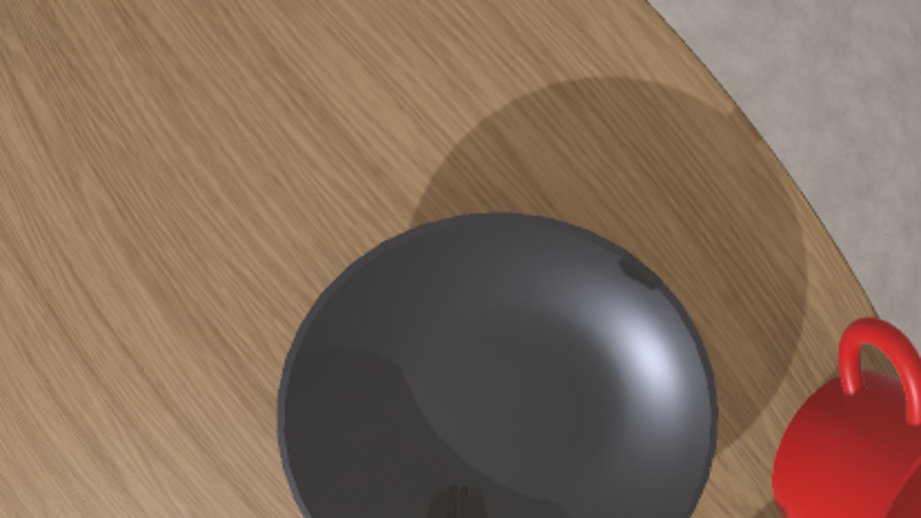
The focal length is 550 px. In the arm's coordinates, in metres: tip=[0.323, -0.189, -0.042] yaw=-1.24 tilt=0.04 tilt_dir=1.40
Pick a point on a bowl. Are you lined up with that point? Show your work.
Bowl: at (499, 405)
Going straight down, the gripper lands at: (468, 430)
Error right in the picture ≈ 0.012 m
Error up in the picture ≈ 0.010 m
Picture right, in the arm's axes = (cos(yaw), sin(yaw)) = (cos(-1.24), sin(-1.24)) = (0.325, -0.946)
Picture up, in the arm's axes = (-sin(yaw), cos(yaw)) = (0.946, 0.325)
Move = error right · picture right + error up · picture up = 0.012 · (0.325, -0.946) + 0.010 · (0.946, 0.325) = (0.013, -0.008) m
New position = tip + move = (0.323, -0.189) + (0.013, -0.008) = (0.336, -0.197) m
Distance to move = √(0.013² + (-0.008)²) = 0.015 m
Lined up (within 0.02 m)? 0.015 < 0.02, so yes
